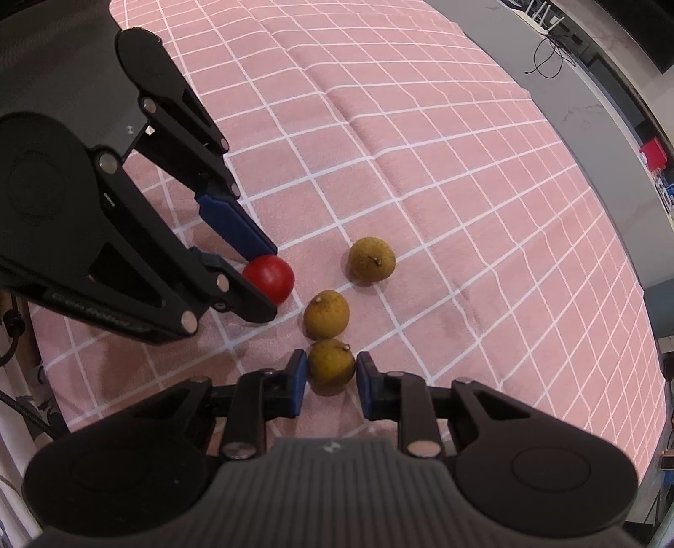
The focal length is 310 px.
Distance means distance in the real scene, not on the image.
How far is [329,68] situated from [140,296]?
271 millimetres

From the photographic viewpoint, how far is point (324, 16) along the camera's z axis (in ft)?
0.94

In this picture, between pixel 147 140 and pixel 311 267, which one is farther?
pixel 311 267

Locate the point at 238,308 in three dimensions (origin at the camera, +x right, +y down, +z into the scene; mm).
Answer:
(-43, 11, 137)

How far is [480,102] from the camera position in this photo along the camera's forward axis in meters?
0.30

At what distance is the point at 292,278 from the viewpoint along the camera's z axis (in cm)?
16.8

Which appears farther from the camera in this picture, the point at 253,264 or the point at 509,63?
the point at 509,63

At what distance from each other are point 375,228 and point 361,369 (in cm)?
10.7

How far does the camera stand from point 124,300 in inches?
2.78

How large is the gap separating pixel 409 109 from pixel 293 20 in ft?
0.62

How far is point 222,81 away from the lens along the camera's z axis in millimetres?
218

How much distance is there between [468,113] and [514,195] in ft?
0.34

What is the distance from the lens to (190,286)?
0.334 ft

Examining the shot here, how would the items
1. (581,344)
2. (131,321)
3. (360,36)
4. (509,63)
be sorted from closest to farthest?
1. (131,321)
2. (581,344)
3. (360,36)
4. (509,63)

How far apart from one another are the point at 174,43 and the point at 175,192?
0.20 meters

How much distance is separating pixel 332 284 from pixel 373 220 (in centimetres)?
5.5

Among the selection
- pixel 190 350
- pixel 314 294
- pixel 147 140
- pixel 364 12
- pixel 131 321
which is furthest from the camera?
pixel 364 12

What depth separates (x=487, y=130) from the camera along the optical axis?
0.28 metres

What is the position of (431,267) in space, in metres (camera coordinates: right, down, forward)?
(0.066, -0.011, 0.209)

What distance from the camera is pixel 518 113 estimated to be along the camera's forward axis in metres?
0.32

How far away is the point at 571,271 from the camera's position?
0.835 feet

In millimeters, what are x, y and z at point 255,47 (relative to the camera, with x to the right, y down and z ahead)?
(-78, -230, 238)

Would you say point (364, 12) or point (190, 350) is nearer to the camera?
point (190, 350)
